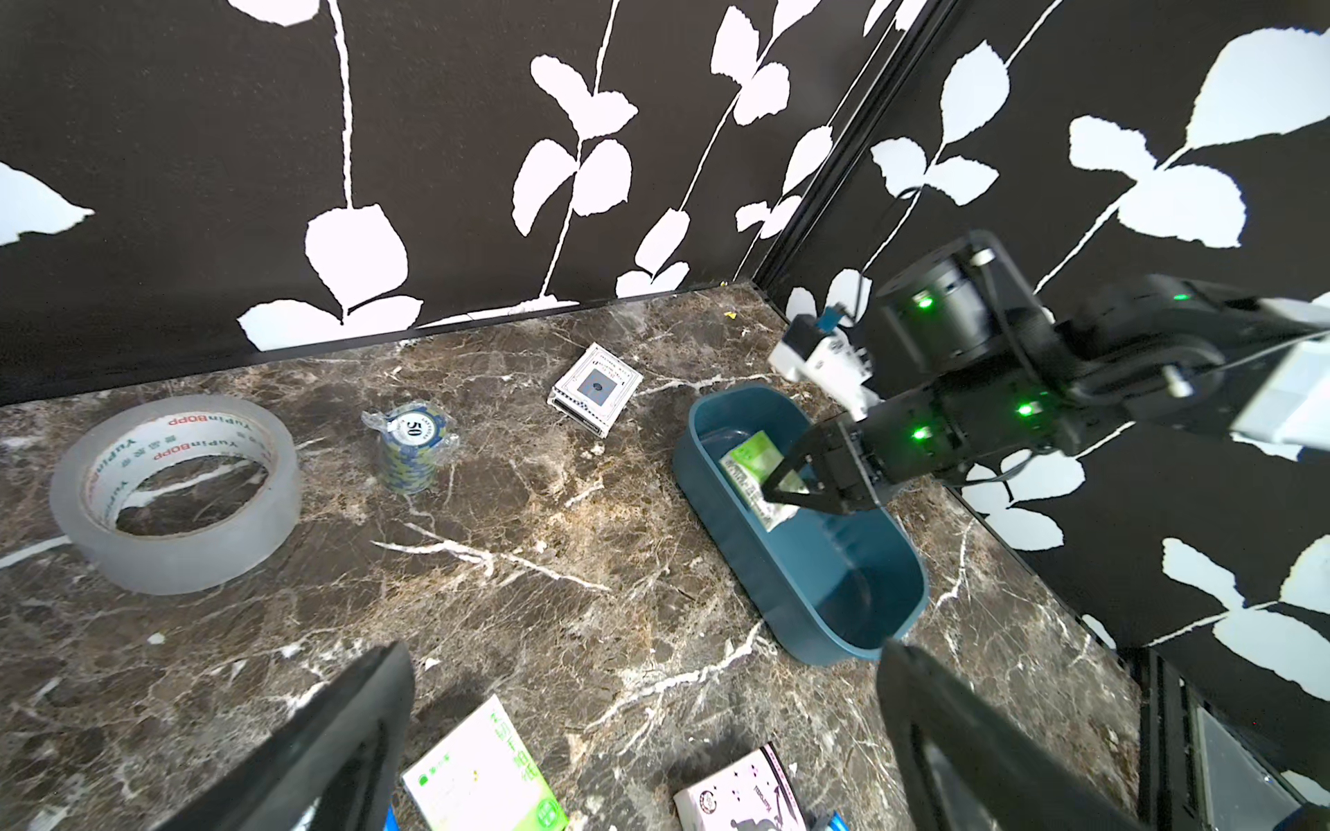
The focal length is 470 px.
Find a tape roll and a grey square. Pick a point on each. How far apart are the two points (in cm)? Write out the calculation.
Tape roll: at (173, 431), depth ≈ 28.1 cm
Grey square: at (598, 385), depth ≈ 47.2 cm
Gap in the image plane ≈ 23.6 cm
Depth gap = 47.2 - 28.1 = 19.1 cm
Straight-line distance = √(gap in the image plane² + depth gap²) = √(23.6² + 19.1²) = 30.4 cm
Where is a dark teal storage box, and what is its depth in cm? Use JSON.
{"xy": [833, 578], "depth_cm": 46.7}
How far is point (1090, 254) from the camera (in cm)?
56.8
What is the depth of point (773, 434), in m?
0.526
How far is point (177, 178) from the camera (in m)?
0.284
